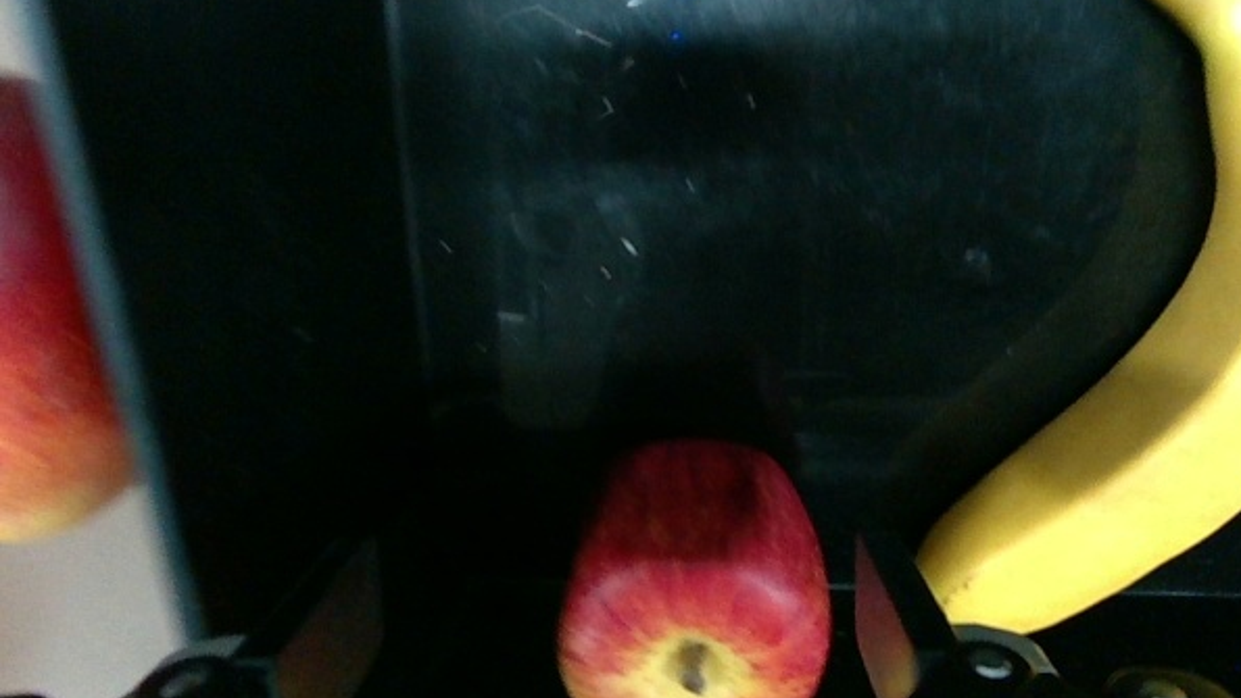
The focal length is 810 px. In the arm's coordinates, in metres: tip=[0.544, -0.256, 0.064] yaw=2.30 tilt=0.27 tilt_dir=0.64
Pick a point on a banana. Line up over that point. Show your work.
Banana: pixel (1169, 407)
Where the gripper would land: (642, 383)
Offset right in the image ≈ 0.131 m
Offset up in the image ≈ 0.007 m, ignoring height (the point only appears below the landing spot because of the viewpoint)
Image right, in the arm's axes = (cos(yaw), sin(yaw)) = (cos(2.30), sin(2.30)) = (-0.666, 0.746)
Image up, in the arm's axes = (-sin(yaw), cos(yaw)) = (-0.746, -0.666)
Move = offset right · image right + offset up · image up = 0.131 · (-0.666, 0.746) + 0.007 · (-0.746, -0.666) = (-0.092, 0.093) m
Target = tip + move = (0.544, -0.256) + (-0.092, 0.093) = (0.452, -0.163) m
Length of the move = √((-0.092)² + 0.093²) = 0.131 m
Lined up before the move (within 0.02 m)? 0.131 ≥ 0.02, so no
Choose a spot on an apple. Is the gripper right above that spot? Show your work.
Apple: pixel (691, 615)
Where the gripper would land: (642, 383)
Offset right in the image ≈ 0.014 m
Offset up in the image ≈ -0.023 m
Image right, in the arm's axes = (cos(yaw), sin(yaw)) = (cos(2.30), sin(2.30)) = (-0.666, 0.746)
Image up, in the arm's axes = (-sin(yaw), cos(yaw)) = (-0.746, -0.666)
Move = offset right · image right + offset up · image up = 0.014 · (-0.666, 0.746) + (-0.023) · (-0.746, -0.666) = (0.008, 0.026) m
Target = tip + move = (0.544, -0.256) + (0.008, 0.026) = (0.552, -0.230) m
Length of the move = √(0.008² + 0.026²) = 0.027 m
Lined up (within 0.02 m)? 0.027 ≥ 0.02, so no
